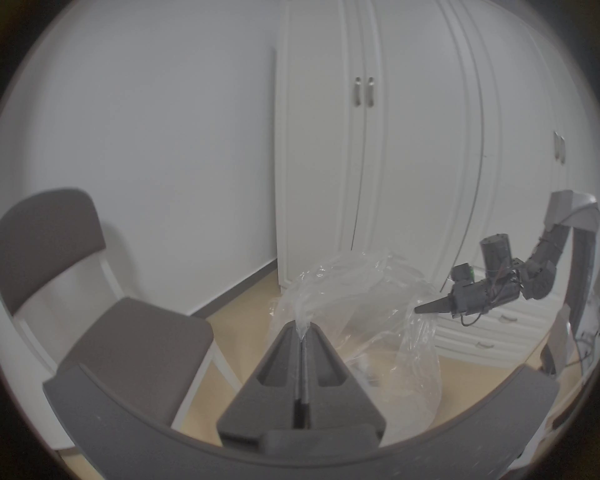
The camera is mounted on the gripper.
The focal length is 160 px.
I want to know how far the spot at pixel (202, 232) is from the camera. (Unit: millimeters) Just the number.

688

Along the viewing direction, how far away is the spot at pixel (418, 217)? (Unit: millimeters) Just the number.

473

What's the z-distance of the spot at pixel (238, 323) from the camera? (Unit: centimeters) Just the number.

79.3

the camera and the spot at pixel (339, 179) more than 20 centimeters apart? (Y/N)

Y

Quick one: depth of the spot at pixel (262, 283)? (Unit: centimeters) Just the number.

112.5

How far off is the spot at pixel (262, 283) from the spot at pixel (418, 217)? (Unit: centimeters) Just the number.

101.6

